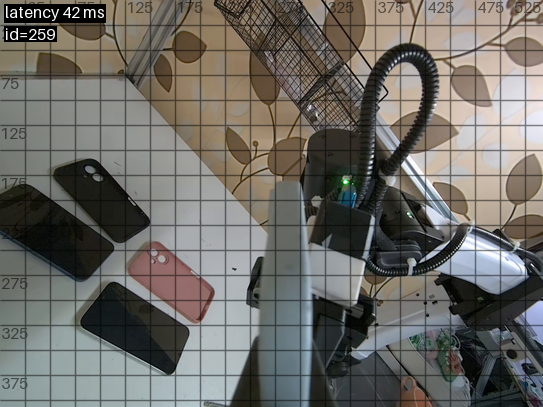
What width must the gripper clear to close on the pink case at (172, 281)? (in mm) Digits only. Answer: 73
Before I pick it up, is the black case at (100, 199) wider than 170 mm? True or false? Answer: False.
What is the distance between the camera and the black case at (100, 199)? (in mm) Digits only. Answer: 436
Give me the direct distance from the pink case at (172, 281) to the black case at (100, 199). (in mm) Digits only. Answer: 179
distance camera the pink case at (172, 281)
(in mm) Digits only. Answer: 451
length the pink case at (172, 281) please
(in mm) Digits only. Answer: 154
